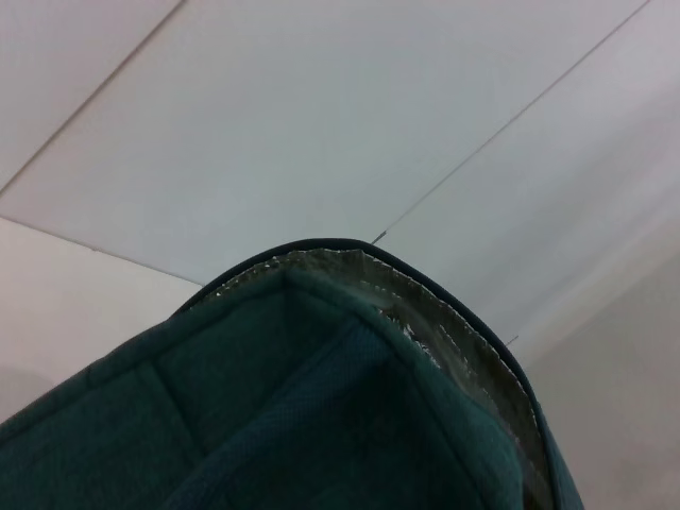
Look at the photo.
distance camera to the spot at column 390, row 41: 18.8in.
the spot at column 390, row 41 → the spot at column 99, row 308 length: 11.1in.
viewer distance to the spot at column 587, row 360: 64.9in.
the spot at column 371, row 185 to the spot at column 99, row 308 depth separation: 6.8in.
